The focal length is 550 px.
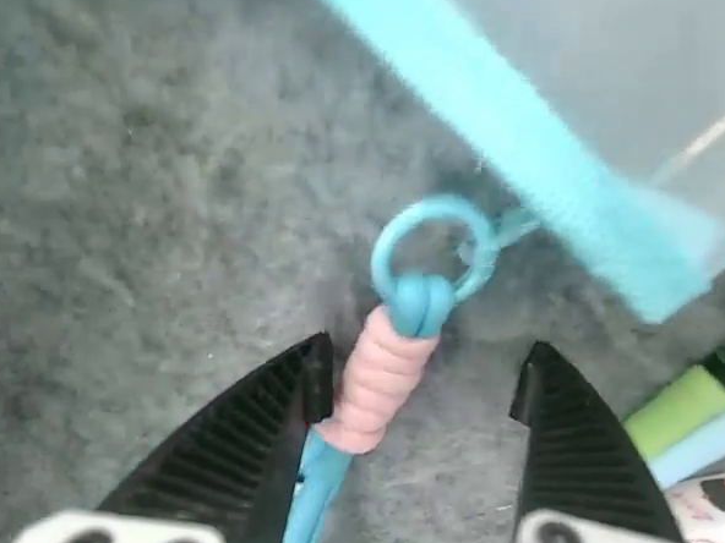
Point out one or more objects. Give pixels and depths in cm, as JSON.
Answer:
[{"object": "pouch", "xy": [499, 108], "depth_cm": 7.4}, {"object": "blue pen", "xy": [707, 450], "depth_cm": 12.0}, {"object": "green pen", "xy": [676, 405], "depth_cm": 11.6}]

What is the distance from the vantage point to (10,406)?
0.132 meters

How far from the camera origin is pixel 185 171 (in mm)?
107

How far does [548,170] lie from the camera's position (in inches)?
3.03

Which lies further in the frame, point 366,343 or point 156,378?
point 156,378

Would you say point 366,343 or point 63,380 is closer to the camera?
point 366,343

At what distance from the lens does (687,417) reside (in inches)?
4.56

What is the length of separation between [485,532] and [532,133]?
0.110m

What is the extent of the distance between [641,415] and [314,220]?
8.3 centimetres

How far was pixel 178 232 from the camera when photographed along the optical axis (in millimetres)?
112

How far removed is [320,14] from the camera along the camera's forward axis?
0.095m

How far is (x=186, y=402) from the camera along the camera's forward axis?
13.0 centimetres

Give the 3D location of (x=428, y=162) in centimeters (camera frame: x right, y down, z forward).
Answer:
(1.2, -2.1, 10.4)

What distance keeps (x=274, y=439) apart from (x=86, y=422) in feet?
0.205

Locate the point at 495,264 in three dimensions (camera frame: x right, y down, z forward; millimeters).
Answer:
(27, -1, 112)

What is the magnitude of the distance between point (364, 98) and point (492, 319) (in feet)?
0.174

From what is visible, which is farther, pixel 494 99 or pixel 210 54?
pixel 210 54

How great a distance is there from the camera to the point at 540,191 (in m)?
0.078
